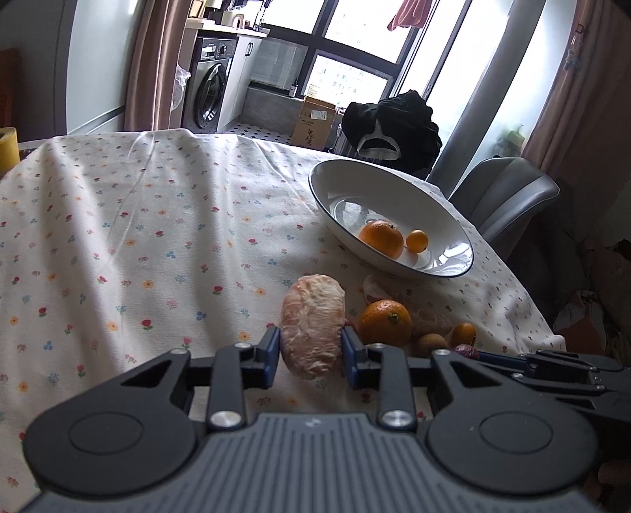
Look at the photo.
Prompt: Of the surface at [249, 373] and the white flower-print tablecloth at [118, 237], which sits deeper in the scene?
Response: The white flower-print tablecloth at [118, 237]

Prompt: In terms of distance from the camera, does the surface at [247, 316] exceed the surface at [311, 141]?
Response: No

Prompt: Straight-line distance, the white flower-print tablecloth at [118, 237] to the surface at [430, 46]? Round it.
Response: ~98 inches

Prompt: For this image, determine the depth of the pale pink peeled citrus segment at [312, 326]. Round it.
Response: ~5 inches

Prompt: Estimate the distance between the camera and the surface at [452, 42]. Round it.
Response: ~51 inches

Prompt: From the camera, how far is the surface at [358, 110]? Round it.
Response: ~43 inches

Prompt: State how much farther from the camera the surface at [318, 45] is than the surface at [430, 46]. Round it.
Response: ~16 inches

